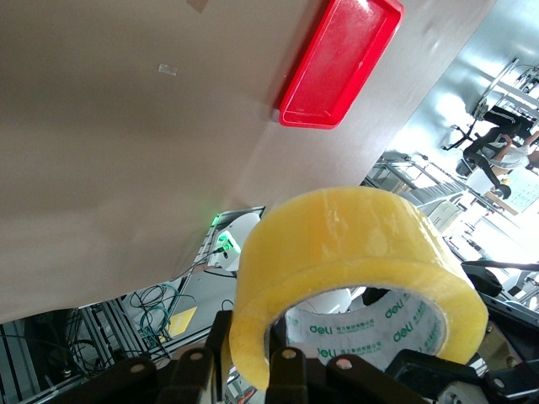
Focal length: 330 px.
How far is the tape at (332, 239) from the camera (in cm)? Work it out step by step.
Real span ≈ 8.6 cm
Edge pixels: (235, 297), (460, 267)
Apparent span = √((460 - 235)² + (297 - 267)²) = 227 px
Depth = focal length · real span / apparent span = 330 · 8.6 / 227 = 12.5 cm
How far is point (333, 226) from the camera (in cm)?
12.1
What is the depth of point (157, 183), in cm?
69.5
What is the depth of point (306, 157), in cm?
103.8
